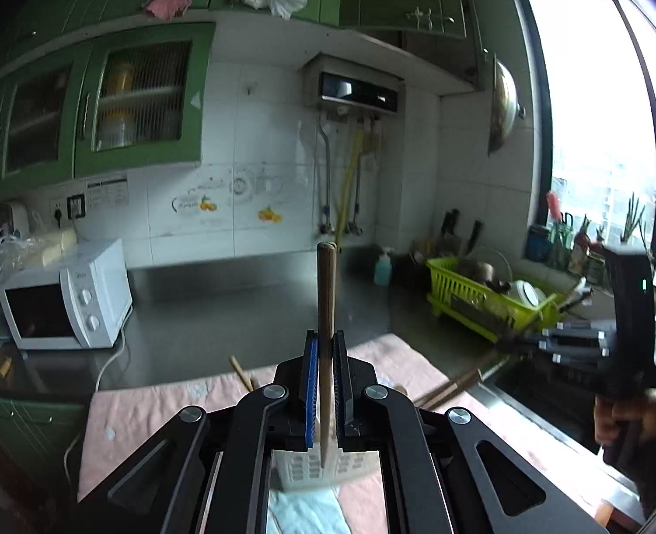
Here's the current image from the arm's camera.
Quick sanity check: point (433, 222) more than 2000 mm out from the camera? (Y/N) N
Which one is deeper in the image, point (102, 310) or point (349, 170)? point (349, 170)
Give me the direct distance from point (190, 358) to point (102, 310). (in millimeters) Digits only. 280
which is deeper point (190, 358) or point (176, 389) point (190, 358)
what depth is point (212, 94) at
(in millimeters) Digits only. 774
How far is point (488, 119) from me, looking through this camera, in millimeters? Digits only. 847
